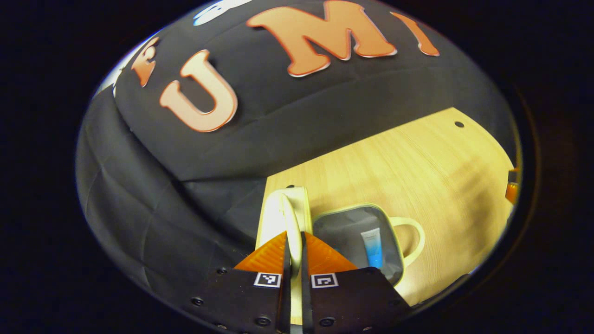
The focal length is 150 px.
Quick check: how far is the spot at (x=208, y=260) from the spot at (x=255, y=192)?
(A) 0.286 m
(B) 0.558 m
(B) 0.558 m

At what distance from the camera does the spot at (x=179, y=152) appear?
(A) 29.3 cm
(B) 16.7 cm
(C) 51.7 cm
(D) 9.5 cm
(C) 51.7 cm

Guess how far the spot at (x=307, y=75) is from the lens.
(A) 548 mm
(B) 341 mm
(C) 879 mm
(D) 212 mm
(B) 341 mm

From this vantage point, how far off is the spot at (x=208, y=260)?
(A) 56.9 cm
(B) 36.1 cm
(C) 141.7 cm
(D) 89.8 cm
(A) 56.9 cm

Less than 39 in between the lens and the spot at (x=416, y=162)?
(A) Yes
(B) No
(A) Yes

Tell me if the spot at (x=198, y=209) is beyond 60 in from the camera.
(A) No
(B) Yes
(A) No

